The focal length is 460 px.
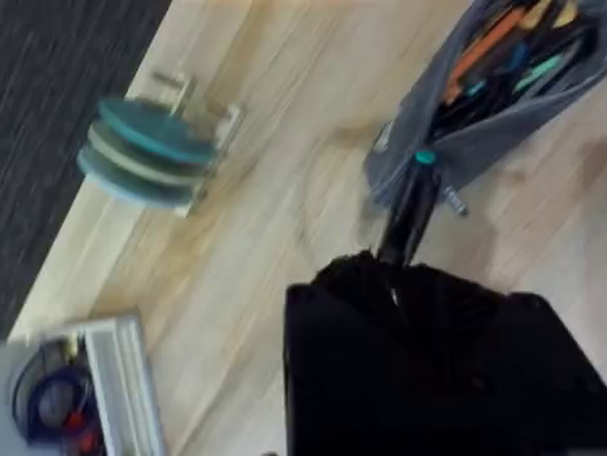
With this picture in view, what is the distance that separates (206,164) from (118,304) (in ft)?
0.692

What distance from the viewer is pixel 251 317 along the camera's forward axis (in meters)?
0.494

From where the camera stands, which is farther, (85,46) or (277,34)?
(85,46)

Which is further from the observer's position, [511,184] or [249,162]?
[249,162]

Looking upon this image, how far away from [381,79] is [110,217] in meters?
0.339

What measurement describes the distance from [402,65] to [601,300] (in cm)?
27.3

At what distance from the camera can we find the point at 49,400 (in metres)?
0.505

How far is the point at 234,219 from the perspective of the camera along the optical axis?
49.4 centimetres

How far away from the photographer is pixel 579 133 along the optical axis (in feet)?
1.348

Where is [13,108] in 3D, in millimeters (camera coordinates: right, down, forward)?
(-1062, -437, 1627)

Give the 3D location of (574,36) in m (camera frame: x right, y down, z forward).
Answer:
(0.213, -0.151, 0.378)

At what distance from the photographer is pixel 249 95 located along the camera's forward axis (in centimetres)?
48.2

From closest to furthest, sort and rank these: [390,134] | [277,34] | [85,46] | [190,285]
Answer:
[390,134] < [277,34] < [190,285] < [85,46]

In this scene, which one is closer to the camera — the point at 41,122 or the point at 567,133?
the point at 567,133

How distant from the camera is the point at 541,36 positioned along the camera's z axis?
14.89 inches

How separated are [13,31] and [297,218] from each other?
5.543 ft

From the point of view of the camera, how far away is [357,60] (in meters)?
0.453

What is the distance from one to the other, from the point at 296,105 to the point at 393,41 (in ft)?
0.360

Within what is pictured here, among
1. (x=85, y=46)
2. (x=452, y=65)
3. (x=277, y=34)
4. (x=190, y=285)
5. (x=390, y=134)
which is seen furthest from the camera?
(x=85, y=46)

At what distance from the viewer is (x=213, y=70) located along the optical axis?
0.491m

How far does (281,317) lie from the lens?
48.5 cm

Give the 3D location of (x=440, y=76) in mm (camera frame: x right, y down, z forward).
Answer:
(99, -110, 342)

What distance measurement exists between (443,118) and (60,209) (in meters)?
1.568
